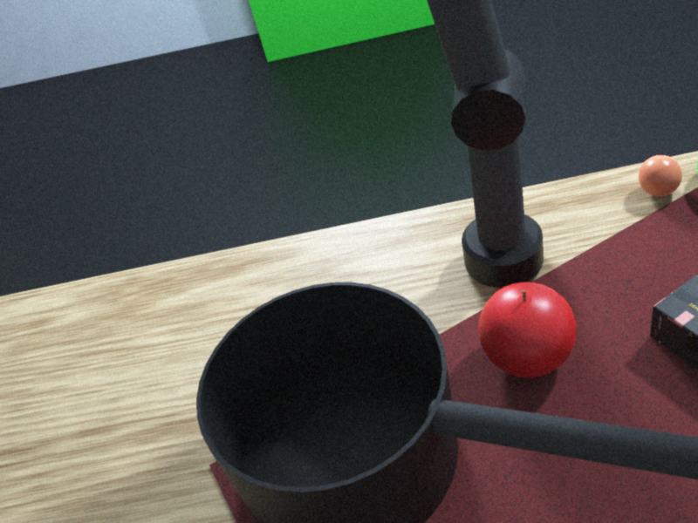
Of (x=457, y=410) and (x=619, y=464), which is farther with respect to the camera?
(x=457, y=410)

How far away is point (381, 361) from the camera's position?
2.071 ft

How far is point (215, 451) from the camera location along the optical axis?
1.631 feet

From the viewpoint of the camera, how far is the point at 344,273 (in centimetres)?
72.7

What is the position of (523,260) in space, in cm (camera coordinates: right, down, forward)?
(14.4, -0.1, 65.0)

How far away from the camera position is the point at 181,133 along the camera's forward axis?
2533 mm

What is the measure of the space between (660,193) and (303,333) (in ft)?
1.128

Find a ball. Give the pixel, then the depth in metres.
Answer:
(660, 175), 0.690 metres

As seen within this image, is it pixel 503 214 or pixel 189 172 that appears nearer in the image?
pixel 503 214

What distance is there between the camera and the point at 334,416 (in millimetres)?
609

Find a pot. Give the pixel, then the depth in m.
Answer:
(361, 403), 0.613 m

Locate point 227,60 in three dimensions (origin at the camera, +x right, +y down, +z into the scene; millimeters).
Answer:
(-435, -719, 2818)

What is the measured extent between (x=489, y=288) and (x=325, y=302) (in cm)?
16.3

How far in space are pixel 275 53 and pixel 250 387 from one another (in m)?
2.280

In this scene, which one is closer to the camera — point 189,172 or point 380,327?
point 380,327

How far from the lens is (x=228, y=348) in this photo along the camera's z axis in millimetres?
569

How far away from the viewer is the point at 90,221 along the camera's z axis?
7.529ft

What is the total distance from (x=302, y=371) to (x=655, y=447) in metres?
0.299

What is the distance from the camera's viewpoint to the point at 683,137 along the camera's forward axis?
2035mm
